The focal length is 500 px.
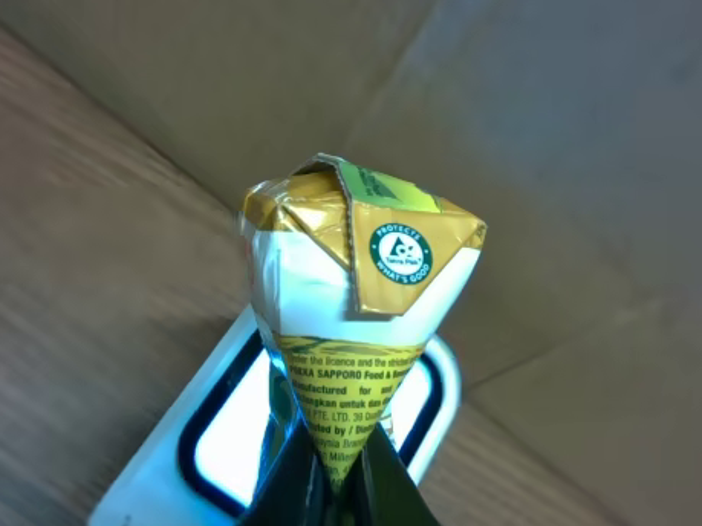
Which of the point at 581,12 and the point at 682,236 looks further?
the point at 682,236

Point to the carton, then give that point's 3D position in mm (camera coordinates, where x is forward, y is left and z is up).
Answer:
(357,297), at (75, -1, -5)

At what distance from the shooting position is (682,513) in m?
0.282

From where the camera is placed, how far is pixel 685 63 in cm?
14.8

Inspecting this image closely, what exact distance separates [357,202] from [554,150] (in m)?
0.131

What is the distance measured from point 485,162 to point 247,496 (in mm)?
149

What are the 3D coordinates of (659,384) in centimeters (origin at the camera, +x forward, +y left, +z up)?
(23.0, -14.2, -5.6)

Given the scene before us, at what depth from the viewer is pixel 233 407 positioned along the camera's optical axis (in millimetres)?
162

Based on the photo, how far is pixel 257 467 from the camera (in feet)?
0.526

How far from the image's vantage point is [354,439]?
0.257 ft

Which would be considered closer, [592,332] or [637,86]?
[637,86]

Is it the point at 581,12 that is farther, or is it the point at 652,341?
the point at 652,341

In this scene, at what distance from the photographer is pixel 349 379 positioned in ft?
0.253

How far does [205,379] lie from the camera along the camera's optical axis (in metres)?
0.163

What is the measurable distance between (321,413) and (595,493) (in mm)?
300

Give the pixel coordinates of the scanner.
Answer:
[182,457]

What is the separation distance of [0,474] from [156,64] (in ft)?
0.640

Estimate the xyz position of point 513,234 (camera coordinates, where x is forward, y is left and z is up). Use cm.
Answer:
(21.4, -6.9, 1.2)

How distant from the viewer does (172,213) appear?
0.271 meters
